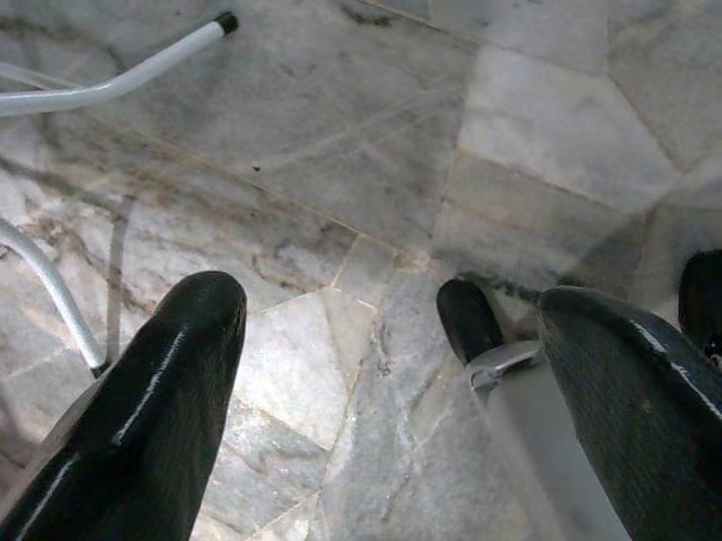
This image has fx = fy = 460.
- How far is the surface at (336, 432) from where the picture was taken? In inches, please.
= 25.5
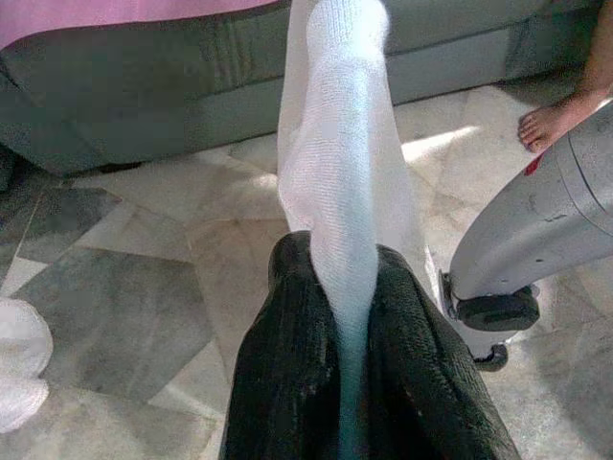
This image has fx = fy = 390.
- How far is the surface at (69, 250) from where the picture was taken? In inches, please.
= 35.9
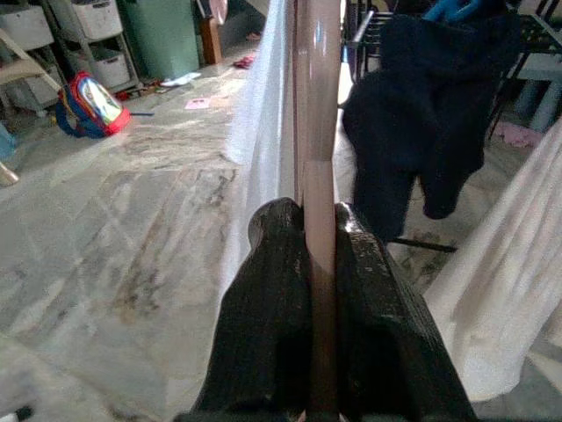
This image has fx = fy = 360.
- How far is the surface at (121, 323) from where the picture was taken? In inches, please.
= 35.9
